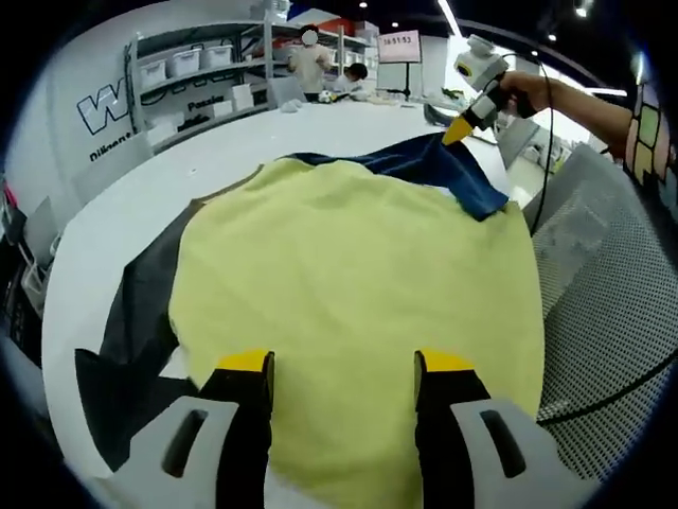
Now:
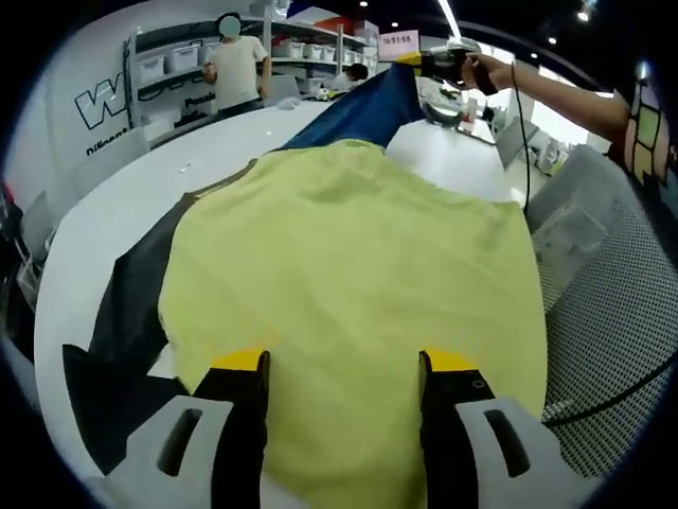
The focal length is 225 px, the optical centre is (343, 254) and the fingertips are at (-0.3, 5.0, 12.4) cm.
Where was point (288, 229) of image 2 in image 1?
[294, 235]
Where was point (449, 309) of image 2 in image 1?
[449, 309]
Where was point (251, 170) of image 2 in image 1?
[257, 176]
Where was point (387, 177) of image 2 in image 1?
[389, 182]
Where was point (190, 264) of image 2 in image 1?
[198, 269]
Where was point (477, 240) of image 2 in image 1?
[477, 240]
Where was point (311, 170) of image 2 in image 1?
[315, 177]
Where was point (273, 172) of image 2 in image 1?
[278, 179]
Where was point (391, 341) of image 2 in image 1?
[393, 341]
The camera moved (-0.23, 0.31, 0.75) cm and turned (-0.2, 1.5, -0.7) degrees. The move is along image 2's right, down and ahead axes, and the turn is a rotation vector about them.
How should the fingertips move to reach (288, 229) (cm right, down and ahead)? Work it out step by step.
Same point in image 1: (294, 235)
Lens distortion: small
Corrected for the turn = (294, 235) rotated by (0.2, -1.5, 0.7) degrees = (288, 233)
Disparity in y = 233 - 229 = 4 px, too small to triangulate
Depth: about 20.4 cm
Right of the camera: about -5.2 cm
Down from the camera: about -2.3 cm
From the fingertips = (right, down, depth) - fingertips = (-5.2, -2.3, 20.4) - (-0.3, 5.0, 12.4) = (-4.9, -7.3, 8.0) cm
Between the fingers? no
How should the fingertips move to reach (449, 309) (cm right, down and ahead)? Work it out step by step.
Same point in image 1: (449, 309)
Lens distortion: small
Corrected for the turn = (449, 309) rotated by (0.2, -1.5, 0.7) degrees = (441, 309)
Disparity in x = 441 - 449 = -8 px, too small to triangulate
Depth: about 14.6 cm
Right of the camera: about 7.6 cm
Down from the camera: about 3.9 cm
From the fingertips = (right, down, depth) - fingertips = (7.6, 3.9, 14.6) - (-0.3, 5.0, 12.4) = (7.9, -1.1, 2.2) cm
Between the fingers? no
